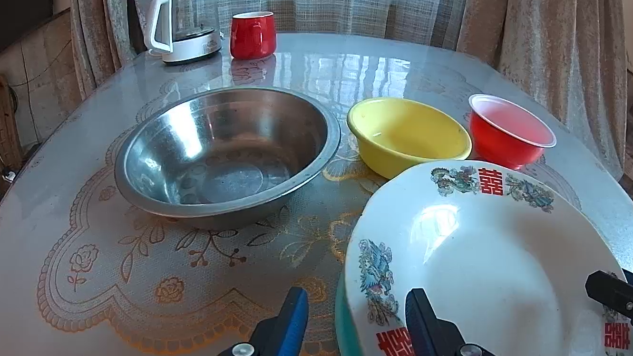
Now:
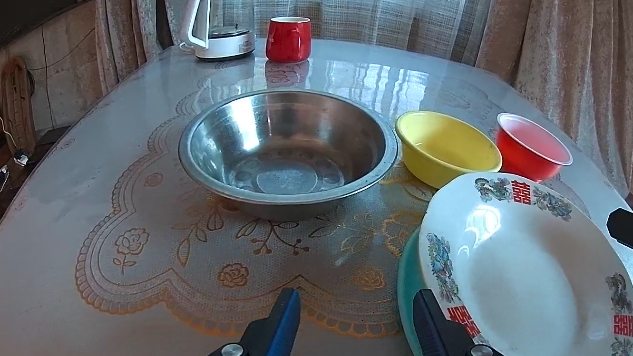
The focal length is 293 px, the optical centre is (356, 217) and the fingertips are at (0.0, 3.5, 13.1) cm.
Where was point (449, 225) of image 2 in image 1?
[394, 226]
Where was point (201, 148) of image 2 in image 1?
[138, 162]
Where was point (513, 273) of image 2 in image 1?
[480, 278]
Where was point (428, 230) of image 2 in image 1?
[362, 236]
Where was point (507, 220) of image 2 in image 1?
[473, 215]
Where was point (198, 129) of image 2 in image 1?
[136, 142]
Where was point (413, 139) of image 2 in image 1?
[370, 129]
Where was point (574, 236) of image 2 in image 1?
[557, 230]
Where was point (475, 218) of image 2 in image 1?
[431, 216]
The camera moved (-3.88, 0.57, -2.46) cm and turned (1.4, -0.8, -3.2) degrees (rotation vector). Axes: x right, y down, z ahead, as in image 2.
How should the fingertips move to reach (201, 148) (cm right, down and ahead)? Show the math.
In image 1: (138, 162)
Lens distortion: too large to triangulate
Depth ≈ 21.0 cm
Right of the camera ≈ -12.6 cm
Down from the camera ≈ -5.7 cm
From the fingertips = (right, down, depth) - fingertips = (-12.6, -5.7, 21.0) - (0.0, 3.5, 13.1) = (-12.6, -9.2, 7.9) cm
Is that point where the fingertips would close? no
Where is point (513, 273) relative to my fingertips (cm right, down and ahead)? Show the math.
In image 1: (480, 278)
Lens distortion: too large to triangulate
Depth ≈ 19.5 cm
Right of the camera ≈ 11.9 cm
Down from the camera ≈ 4.2 cm
From the fingertips = (right, down, depth) - fingertips = (11.9, 4.2, 19.5) - (0.0, 3.5, 13.1) = (11.9, 0.7, 6.4) cm
Is that point where the fingertips would close? no
